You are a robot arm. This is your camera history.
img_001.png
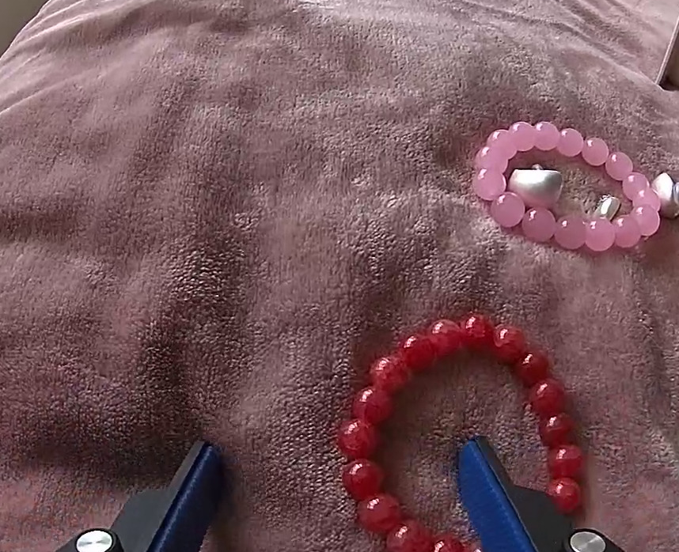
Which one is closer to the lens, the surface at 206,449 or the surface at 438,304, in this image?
surface at 206,449

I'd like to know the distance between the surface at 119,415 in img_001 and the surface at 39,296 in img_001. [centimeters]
4.9

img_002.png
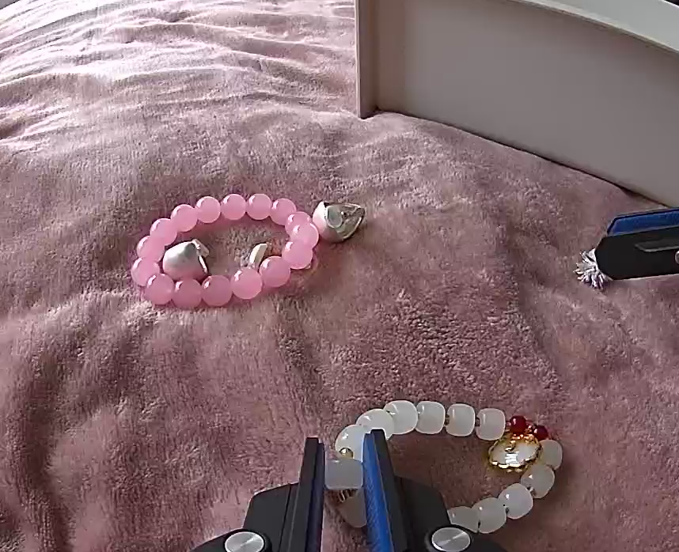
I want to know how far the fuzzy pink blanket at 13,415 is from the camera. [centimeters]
13.2

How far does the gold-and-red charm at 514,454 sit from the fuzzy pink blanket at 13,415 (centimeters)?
16.5

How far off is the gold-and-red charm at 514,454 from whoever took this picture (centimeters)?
13.7

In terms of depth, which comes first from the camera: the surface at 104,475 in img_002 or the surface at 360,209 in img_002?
surface at 104,475 in img_002

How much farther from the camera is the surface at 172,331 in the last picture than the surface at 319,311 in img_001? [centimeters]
3.6

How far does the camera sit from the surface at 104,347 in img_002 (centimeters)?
15.8

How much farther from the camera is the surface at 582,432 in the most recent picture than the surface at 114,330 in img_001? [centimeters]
2.3

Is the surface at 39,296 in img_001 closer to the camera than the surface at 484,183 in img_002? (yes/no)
yes

